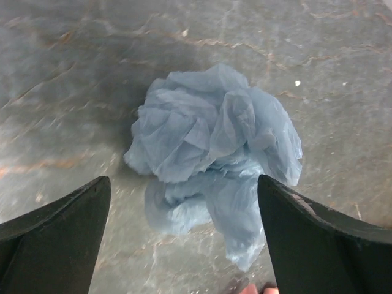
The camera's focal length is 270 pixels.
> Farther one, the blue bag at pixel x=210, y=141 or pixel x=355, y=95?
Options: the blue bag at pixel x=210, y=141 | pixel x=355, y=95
pixel x=355, y=95
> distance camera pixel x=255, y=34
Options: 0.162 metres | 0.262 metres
0.262 metres
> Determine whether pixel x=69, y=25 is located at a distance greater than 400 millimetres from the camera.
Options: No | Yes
No
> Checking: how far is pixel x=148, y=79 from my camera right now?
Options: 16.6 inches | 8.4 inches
8.4 inches
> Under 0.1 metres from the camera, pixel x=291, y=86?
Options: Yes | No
No
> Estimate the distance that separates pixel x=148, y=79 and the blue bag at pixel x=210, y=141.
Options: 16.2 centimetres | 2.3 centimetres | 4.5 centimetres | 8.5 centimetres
8.5 centimetres
